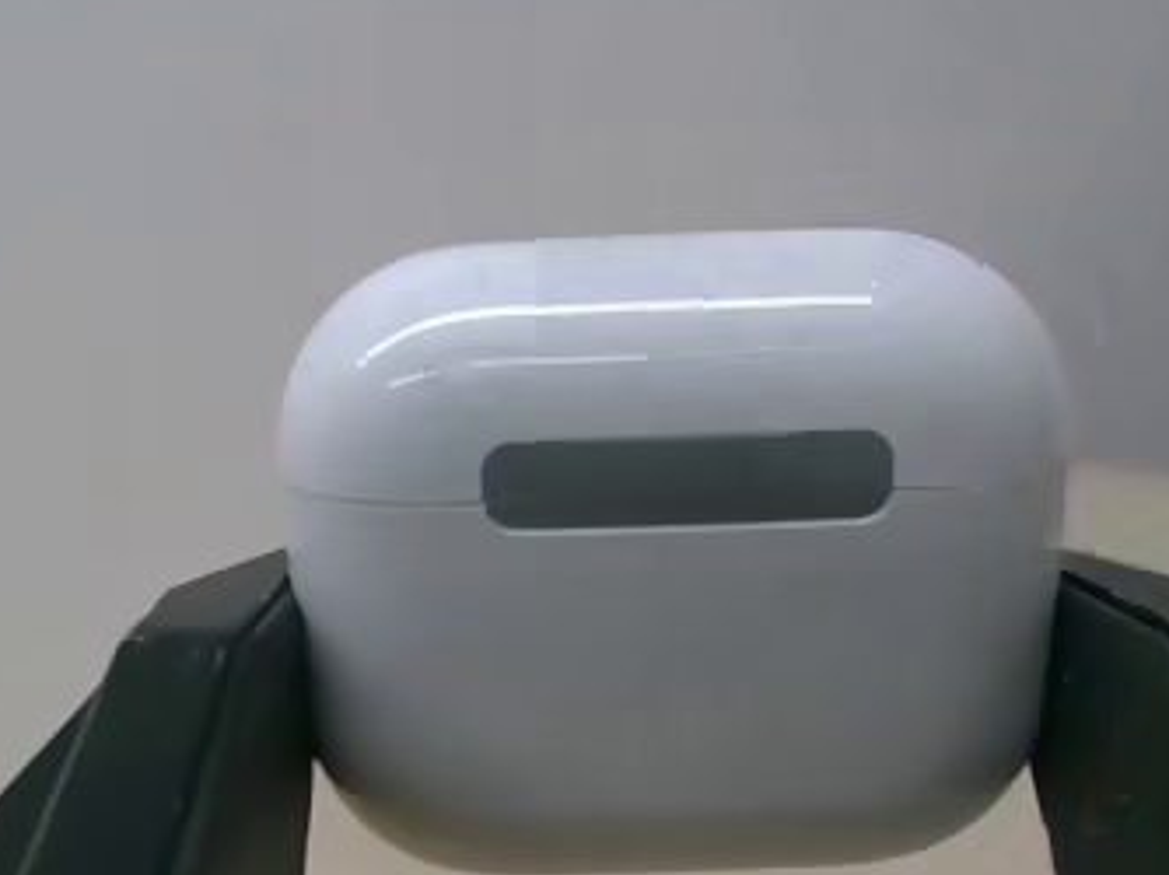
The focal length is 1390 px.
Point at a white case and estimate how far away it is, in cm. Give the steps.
Position in the image: (670, 551)
Edge pixels: (291, 561), (1054, 540)
Size in pixels = √((1054 − 291)² + (561 − 540)²) = 763 px
Actual size ≈ 4.7 cm
Distance from the camera = focal length × actual size ÷ size in pixels = 1390 × 4.7 ÷ 763 = 8.6 cm
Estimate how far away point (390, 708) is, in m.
0.09
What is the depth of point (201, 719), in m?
0.07
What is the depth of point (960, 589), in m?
0.08
